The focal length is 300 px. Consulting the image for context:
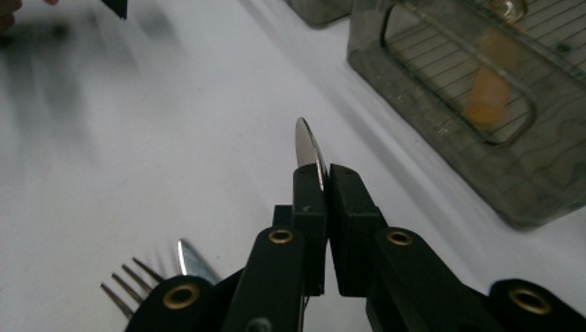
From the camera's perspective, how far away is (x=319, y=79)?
202 mm

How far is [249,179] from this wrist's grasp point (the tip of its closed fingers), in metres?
0.064

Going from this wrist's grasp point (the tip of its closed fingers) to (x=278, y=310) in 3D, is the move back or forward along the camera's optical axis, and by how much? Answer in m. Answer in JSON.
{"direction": "back", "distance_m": 0.063}

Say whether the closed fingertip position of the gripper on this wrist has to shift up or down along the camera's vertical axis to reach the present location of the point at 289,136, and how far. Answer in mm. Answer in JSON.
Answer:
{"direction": "up", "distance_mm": 24}

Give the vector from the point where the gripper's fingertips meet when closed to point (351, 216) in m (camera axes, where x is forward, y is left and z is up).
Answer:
(-0.040, -0.005, -0.006)

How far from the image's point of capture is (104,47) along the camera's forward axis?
0.236 meters

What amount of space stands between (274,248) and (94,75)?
0.742ft

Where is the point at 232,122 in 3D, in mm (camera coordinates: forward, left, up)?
(188, 37, 27)

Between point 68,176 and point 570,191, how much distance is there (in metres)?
0.246

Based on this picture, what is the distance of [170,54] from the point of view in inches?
8.89

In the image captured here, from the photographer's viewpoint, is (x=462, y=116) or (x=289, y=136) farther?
(x=289, y=136)

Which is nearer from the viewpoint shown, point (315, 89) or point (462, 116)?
point (462, 116)

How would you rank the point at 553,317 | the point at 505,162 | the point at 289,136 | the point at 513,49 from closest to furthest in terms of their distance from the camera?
the point at 553,317 < the point at 513,49 < the point at 505,162 < the point at 289,136

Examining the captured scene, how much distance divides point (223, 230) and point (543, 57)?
14.6cm

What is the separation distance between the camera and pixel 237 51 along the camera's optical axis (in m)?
0.222

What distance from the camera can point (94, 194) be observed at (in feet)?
0.554

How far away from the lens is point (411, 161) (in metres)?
0.166

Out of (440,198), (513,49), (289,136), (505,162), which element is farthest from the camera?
(289,136)

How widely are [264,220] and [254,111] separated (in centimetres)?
7.4

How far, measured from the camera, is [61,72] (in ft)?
0.735

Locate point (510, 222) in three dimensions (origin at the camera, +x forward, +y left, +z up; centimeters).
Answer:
(14.4, -10.5, -2.7)

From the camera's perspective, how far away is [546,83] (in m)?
0.099

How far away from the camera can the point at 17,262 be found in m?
0.152

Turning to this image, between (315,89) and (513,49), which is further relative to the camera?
(315,89)

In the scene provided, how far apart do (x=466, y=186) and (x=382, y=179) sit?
0.142ft

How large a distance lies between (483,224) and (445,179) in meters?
0.028

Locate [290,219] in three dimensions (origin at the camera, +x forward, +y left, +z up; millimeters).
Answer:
(85, 0, -15)
